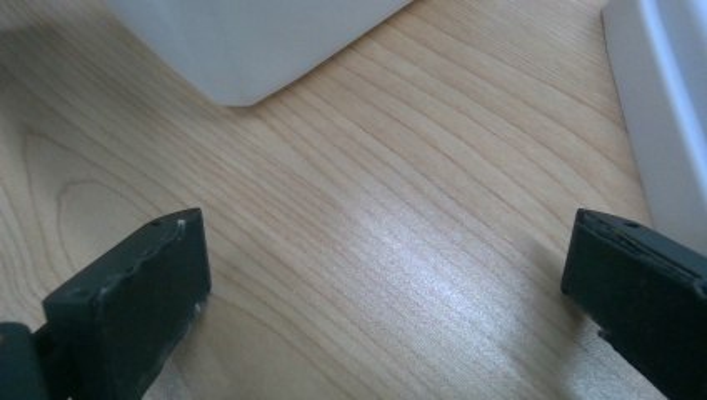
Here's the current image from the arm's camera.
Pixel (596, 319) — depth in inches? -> About 3.0 inches.
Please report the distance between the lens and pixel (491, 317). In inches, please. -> About 3.7 inches.
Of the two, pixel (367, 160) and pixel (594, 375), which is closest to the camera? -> Pixel (594, 375).
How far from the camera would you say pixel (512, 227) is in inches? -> About 4.1 inches.
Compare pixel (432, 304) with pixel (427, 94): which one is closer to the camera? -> Pixel (432, 304).
